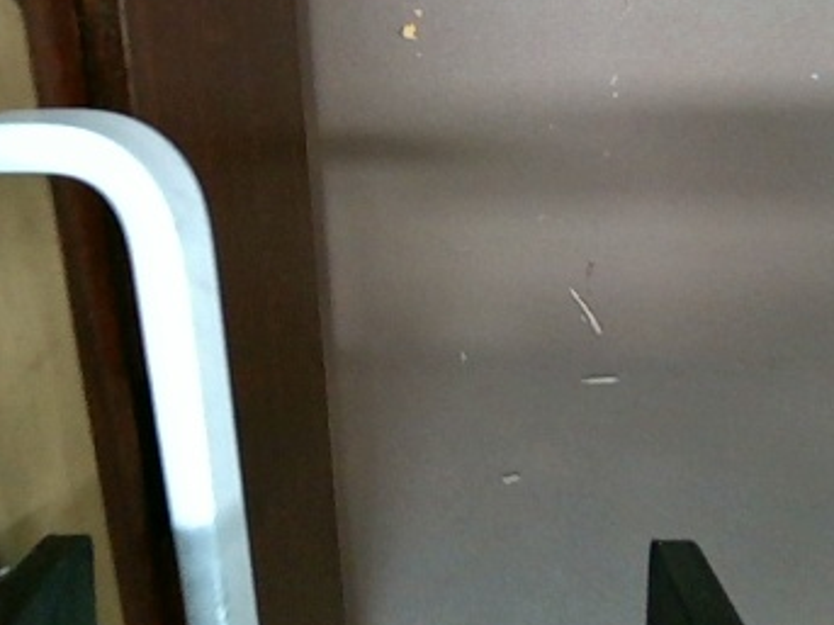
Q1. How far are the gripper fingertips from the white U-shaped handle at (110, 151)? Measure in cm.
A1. approximately 8.6cm

